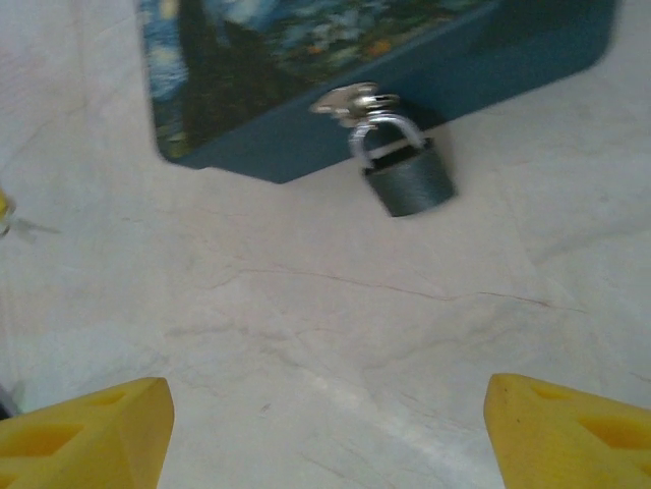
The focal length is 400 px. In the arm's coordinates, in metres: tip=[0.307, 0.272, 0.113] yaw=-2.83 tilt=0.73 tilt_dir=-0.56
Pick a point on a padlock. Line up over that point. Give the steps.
Padlock: at (410, 180)
Going straight down, the gripper lands at: (439, 338)
Gap right in the picture ≈ -0.003 m
Gap up in the picture ≈ 0.067 m
Picture right, in the arm's axes = (cos(yaw), sin(yaw)) = (cos(-2.83), sin(-2.83)) = (-0.952, -0.307)
Picture up, in the arm's axes = (-sin(yaw), cos(yaw)) = (0.307, -0.952)
Move = gap right × picture right + gap up × picture up = -0.003 × (-0.952, -0.307) + 0.067 × (0.307, -0.952) = (0.023, -0.063) m
Target = tip + move = (0.307, 0.272) + (0.023, -0.063) = (0.330, 0.209) m
Length of the move = √(0.023² + (-0.063)²) = 0.067 m
Already lined up (within 0.02 m)? 0.067 ≥ 0.02, so no
